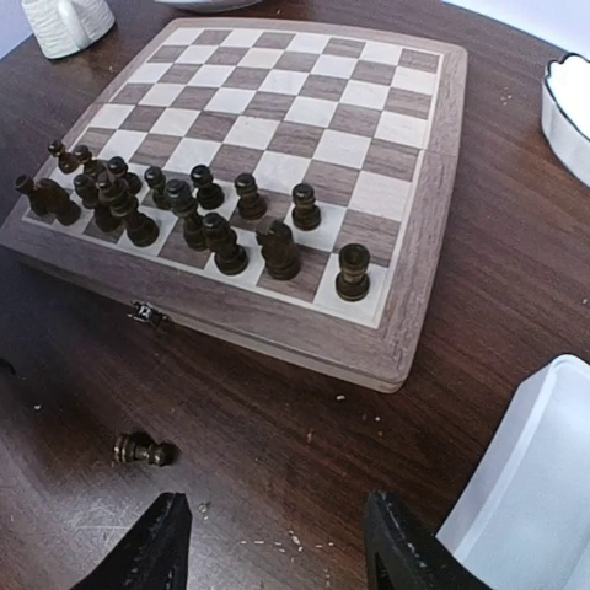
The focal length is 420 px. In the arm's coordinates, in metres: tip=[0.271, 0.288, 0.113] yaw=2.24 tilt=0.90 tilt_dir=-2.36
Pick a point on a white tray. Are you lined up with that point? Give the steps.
White tray: pixel (543, 516)
Spot straight below the gripper: (308, 504)
Gap right in the picture ≈ 0.120 m
Gap up in the picture ≈ -0.024 m
Picture right, in the arm's axes = (cos(yaw), sin(yaw)) = (cos(2.24), sin(2.24)) = (-0.620, 0.784)
Picture up, in the arm's axes = (-sin(yaw), cos(yaw)) = (-0.784, -0.620)
Move = gap right * picture right + gap up * picture up = 0.120 * (-0.620, 0.784) + (-0.024) * (-0.784, -0.620) = (-0.056, 0.109) m
Goal = tip + move = (0.271, 0.288) + (-0.056, 0.109) = (0.215, 0.397) m
Distance to move = sqrt((-0.056)^2 + 0.109^2) = 0.123 m
Lined up (within 0.02 m)? 0.123 >= 0.02, so no
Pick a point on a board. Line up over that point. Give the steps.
Board: pixel (350, 111)
Spot straight below the gripper: (308, 504)
Gap right in the picture ≈ 0.044 m
Gap up in the picture ≈ 0.231 m
Picture right, in the arm's axes = (cos(yaw), sin(yaw)) = (cos(2.24), sin(2.24)) = (-0.620, 0.784)
Picture up, in the arm's axes = (-sin(yaw), cos(yaw)) = (-0.784, -0.620)
Move = gap right * picture right + gap up * picture up = 0.044 * (-0.620, 0.784) + 0.231 * (-0.784, -0.620) = (-0.208, -0.109) m
Goal = tip + move = (0.271, 0.288) + (-0.208, -0.109) = (0.063, 0.179) m
Distance to move = sqrt((-0.208)^2 + (-0.109)^2) = 0.235 m
Already lined up (within 0.02 m)? 0.235 >= 0.02, so no
